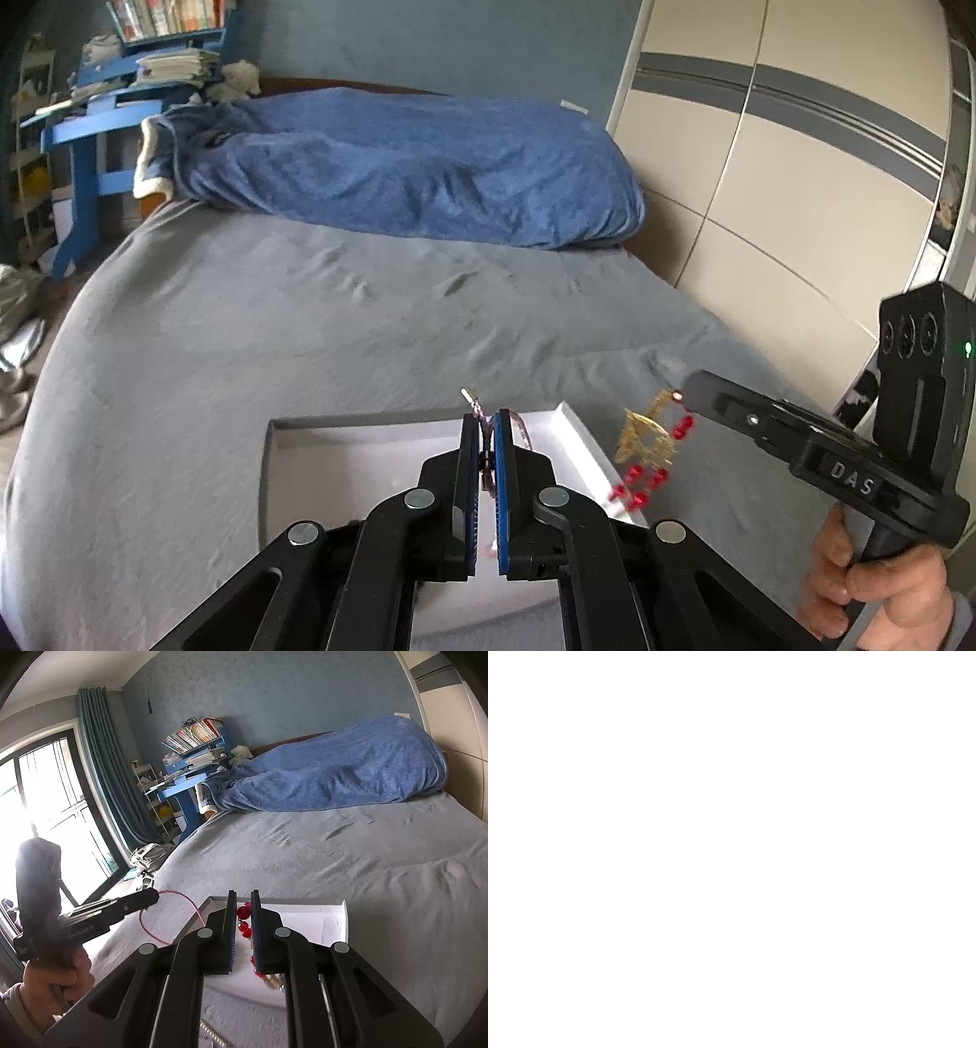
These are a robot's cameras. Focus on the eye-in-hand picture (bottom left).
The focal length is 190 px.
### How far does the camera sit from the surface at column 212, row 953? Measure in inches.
2.7 inches

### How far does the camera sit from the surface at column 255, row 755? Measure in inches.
59.1 inches

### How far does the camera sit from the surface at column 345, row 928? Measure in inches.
9.0 inches

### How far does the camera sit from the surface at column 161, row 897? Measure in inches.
21.0 inches

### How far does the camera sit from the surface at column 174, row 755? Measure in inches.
64.1 inches

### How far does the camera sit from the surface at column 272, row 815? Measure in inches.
34.6 inches

